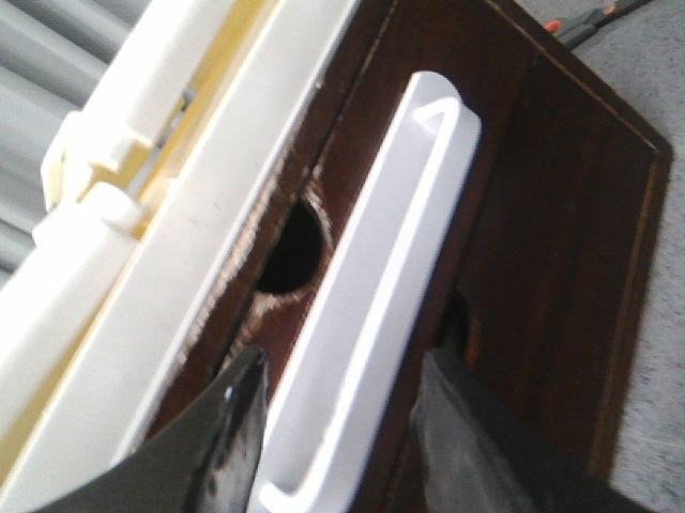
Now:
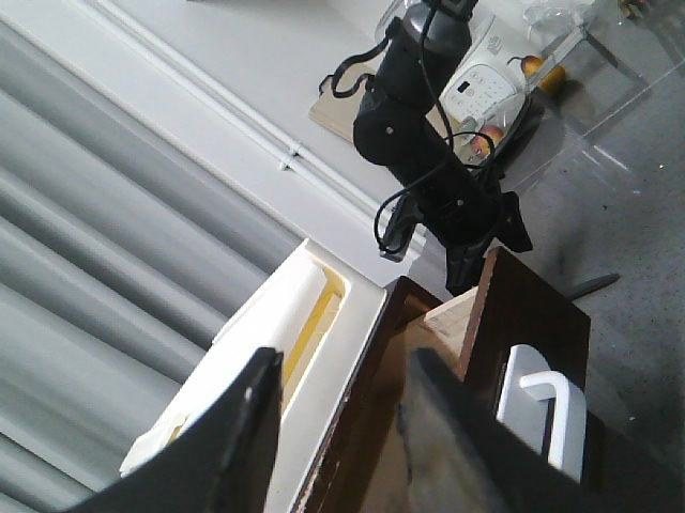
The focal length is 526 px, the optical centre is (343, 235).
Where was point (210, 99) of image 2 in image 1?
out of view
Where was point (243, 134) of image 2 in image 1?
out of view
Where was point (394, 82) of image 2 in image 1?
moved
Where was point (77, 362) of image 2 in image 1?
[27, 119]
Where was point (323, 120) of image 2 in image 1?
out of view
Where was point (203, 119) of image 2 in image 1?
out of view
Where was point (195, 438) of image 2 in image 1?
on the gripper
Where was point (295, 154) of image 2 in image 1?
out of view
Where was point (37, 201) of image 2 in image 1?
out of view
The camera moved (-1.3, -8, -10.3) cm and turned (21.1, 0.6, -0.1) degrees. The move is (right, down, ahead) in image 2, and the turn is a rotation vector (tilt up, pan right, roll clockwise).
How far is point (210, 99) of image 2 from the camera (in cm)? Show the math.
In image 1: out of view, so can't triangulate
Estimated depth ≈ 106.6 cm
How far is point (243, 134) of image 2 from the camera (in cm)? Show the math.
In image 1: out of view, so can't triangulate
Estimated depth ≈ 108.8 cm
